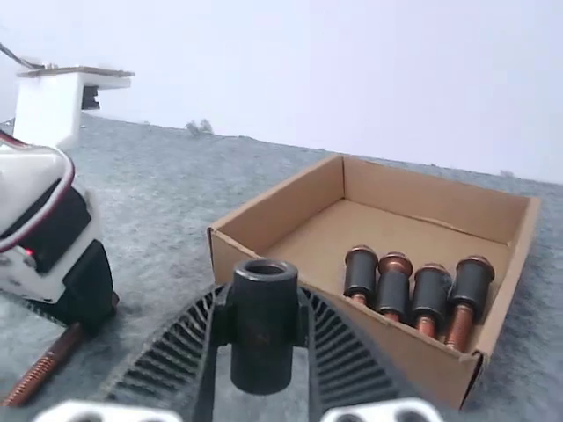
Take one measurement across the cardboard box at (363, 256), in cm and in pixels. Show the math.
True size ≈ 15.4 cm
Edge pixels: (234, 211), (507, 307)
Size in the image = √((507 - 234)² + (307 - 211)²) = 289 px
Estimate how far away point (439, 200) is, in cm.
30.3
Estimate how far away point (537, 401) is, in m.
0.18
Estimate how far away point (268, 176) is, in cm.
40.7
